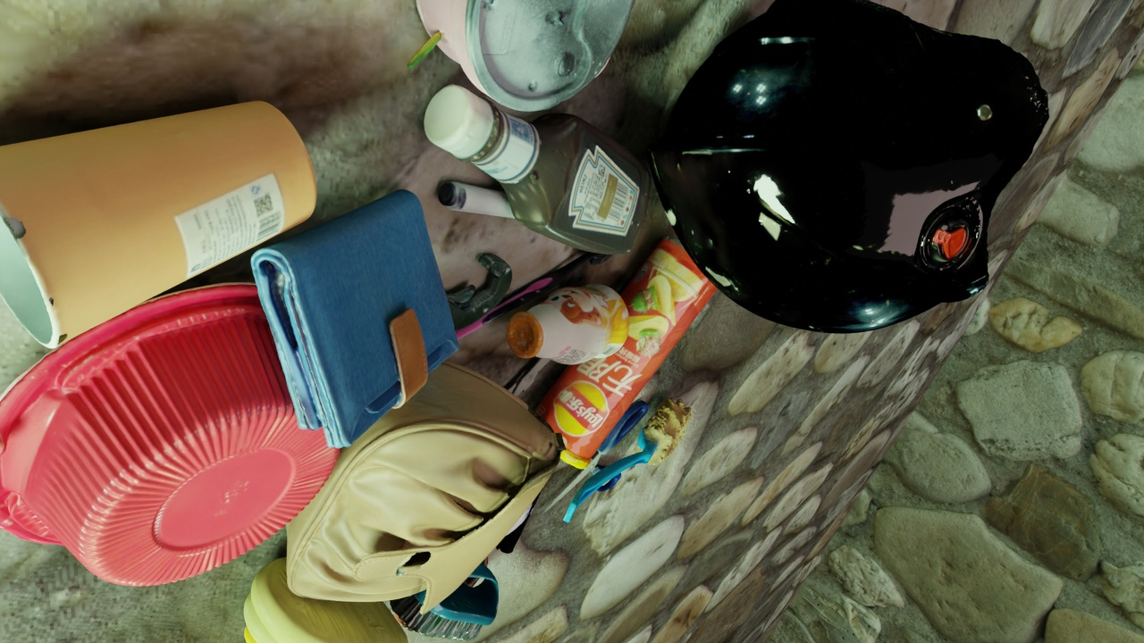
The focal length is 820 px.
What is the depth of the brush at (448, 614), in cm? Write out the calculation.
Opposite edges: (399, 623), (497, 582)
Real size across the line of sight ≈ 9.9 cm
Size in the image = √((497 - 399)² + (623 - 582)²) = 106 px
Depth = focal length · real size / size in the image = 820 · 9.9 / 106 = 76.6 cm
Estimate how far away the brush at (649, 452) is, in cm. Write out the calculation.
Opposite edges: (683, 402), (566, 522)
Real size across the line of sight ≈ 18.1 cm
Size in the image = √((683 - 566)² + (522 - 402)²) = 168 px
Depth = focal length · real size / size in the image = 820 · 18.1 / 168 = 88.3 cm
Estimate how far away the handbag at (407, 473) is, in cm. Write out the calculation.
Opposite edges: (500, 385), (299, 596)
Real size across the line of sight ≈ 19.5 cm
Size in the image = √((500 - 299)² + (596 - 385)²) = 291 px
Depth = focal length · real size / size in the image = 820 · 19.5 / 291 = 54.9 cm
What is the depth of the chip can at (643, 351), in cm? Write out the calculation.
Opposite edges: (699, 271), (561, 460)
Real size across the line of sight ≈ 21.2 cm
Size in the image = √((699 - 561)² + (460 - 271)²) = 234 px
Depth = focal length · real size / size in the image = 820 · 21.2 / 234 = 74.3 cm
